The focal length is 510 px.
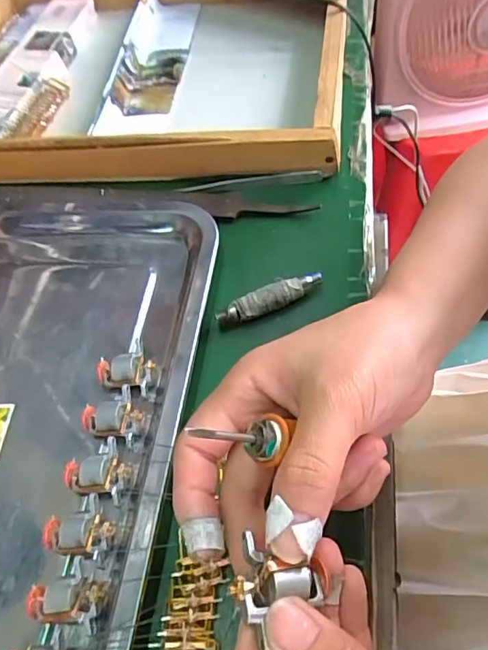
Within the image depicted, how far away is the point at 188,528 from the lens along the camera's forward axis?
0.19 m

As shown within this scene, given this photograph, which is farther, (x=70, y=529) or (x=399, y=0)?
(x=399, y=0)

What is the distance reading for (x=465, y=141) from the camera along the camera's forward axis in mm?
864

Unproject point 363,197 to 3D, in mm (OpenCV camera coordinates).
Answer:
(90, -96, 373)

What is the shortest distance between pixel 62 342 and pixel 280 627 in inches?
9.33

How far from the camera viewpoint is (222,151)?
38.1 centimetres

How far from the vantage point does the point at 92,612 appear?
244mm

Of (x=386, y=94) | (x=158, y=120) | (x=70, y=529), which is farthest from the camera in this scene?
(x=386, y=94)

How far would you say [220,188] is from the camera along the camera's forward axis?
15.38 inches

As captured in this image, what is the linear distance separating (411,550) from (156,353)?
10.72 inches

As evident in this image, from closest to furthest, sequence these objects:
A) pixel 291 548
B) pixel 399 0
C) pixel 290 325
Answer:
1. pixel 291 548
2. pixel 290 325
3. pixel 399 0

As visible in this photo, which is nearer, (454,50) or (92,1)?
(92,1)

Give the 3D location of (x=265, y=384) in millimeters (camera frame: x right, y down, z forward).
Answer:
(9, 23, 199)

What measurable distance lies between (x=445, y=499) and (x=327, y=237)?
0.21m

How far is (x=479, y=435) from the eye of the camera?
0.38m

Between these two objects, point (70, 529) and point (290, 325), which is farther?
point (290, 325)

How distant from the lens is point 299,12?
505 millimetres

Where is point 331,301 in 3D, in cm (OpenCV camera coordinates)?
(5.7, -1.5, 32.5)

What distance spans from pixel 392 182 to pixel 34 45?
61.8 centimetres

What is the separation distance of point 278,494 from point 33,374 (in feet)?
0.71

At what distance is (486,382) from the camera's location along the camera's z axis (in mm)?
406

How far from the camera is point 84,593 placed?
24.5 cm

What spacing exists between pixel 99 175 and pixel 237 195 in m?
0.12
